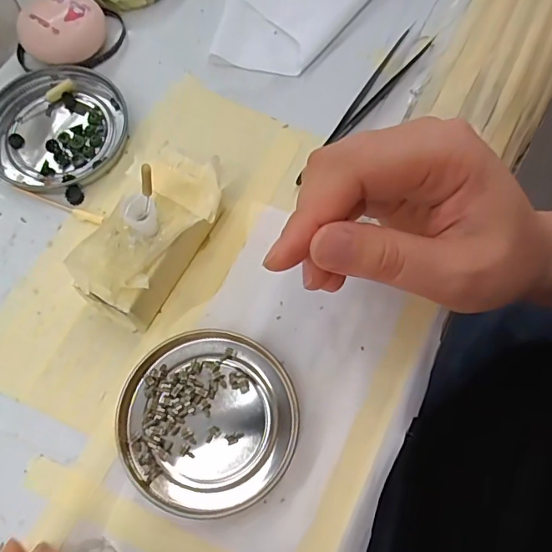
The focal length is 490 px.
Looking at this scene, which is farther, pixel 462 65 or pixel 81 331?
pixel 462 65

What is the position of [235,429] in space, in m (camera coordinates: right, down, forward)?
(-0.019, 0.070, 0.220)

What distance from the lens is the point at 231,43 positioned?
0.293 m

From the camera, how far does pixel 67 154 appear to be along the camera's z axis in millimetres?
271

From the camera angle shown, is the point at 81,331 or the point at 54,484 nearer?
the point at 54,484

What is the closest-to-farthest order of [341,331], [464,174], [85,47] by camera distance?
[464,174] < [341,331] < [85,47]

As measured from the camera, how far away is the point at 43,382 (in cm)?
22.9

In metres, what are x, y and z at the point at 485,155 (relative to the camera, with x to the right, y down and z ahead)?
(0.076, -0.044, 0.180)

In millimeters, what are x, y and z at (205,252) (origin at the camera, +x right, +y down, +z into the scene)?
(-36, -12, 251)

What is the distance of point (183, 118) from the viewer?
0.282 metres

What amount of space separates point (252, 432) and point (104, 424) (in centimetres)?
6.8

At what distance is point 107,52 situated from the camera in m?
0.292

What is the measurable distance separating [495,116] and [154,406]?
239 mm

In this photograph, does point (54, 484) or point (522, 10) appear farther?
point (522, 10)

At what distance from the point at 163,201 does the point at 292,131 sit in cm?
9.3

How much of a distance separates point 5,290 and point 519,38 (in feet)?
1.046

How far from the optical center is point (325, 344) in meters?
0.235

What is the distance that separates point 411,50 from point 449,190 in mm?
159

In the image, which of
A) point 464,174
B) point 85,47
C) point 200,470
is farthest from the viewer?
point 85,47

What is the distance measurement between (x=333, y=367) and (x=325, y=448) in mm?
37

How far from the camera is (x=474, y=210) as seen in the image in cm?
17.8

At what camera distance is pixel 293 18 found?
11.80 inches

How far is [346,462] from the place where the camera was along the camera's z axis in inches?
8.62
